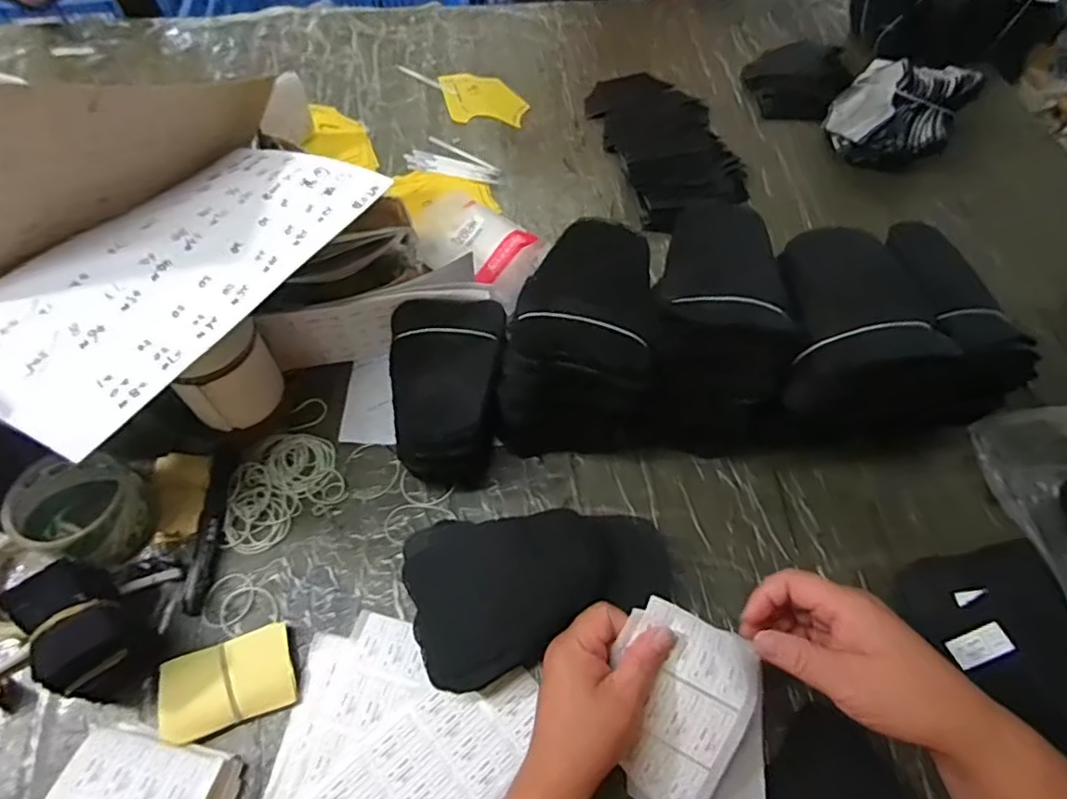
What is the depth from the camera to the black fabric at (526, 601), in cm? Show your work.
Edge pixels: (413, 628), (667, 544)
True size across the line of sight ≈ 21.7 cm
Size in the image = √((667 - 413)² + (628 - 544)²) = 268 px
Focal length ≈ 610 px
Depth = focal length · true size / size in the image = 610 · 21.7 / 268 = 49.4 cm
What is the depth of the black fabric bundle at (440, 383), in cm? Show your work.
Edge pixels: (449, 299), (440, 487)
True size across the line of sight ≈ 17.3 cm
Size in the image = √((449 - 440)² + (487 - 299)²) = 188 px
Depth = focal length · true size / size in the image = 610 · 17.3 / 188 = 56.1 cm
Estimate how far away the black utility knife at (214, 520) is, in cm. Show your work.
Edge pixels: (229, 444), (190, 615)
True size across the line of sight ≈ 15.1 cm
Size in the image = √((229 - 190)² + (615 - 444)²) = 175 px
Depth = focal length · true size / size in the image = 610 · 15.1 / 175 = 52.6 cm
